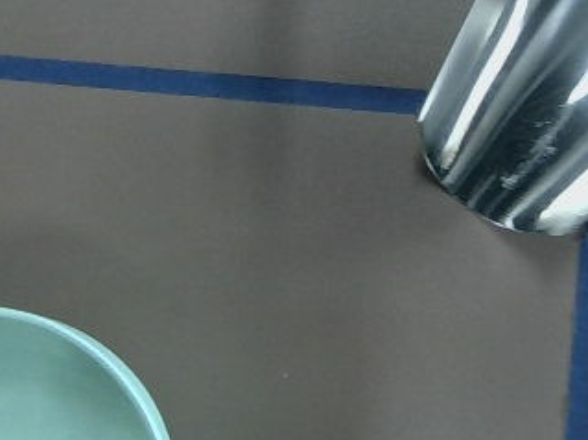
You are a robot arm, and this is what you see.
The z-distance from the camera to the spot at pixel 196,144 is 341 millimetres.
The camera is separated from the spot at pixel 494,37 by 302 millimetres.
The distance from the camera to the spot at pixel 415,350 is 329 millimetres.
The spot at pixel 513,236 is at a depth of 324 millimetres.
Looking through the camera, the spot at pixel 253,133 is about 337 millimetres away.
